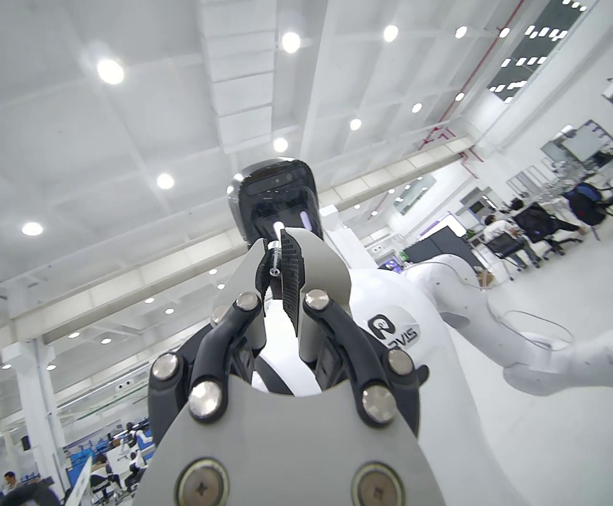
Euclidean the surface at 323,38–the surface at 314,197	12.1 ft
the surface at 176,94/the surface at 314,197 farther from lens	The surface at 176,94
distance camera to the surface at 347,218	20.6 ft
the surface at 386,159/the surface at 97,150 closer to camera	The surface at 97,150
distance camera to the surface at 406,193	20.2 ft
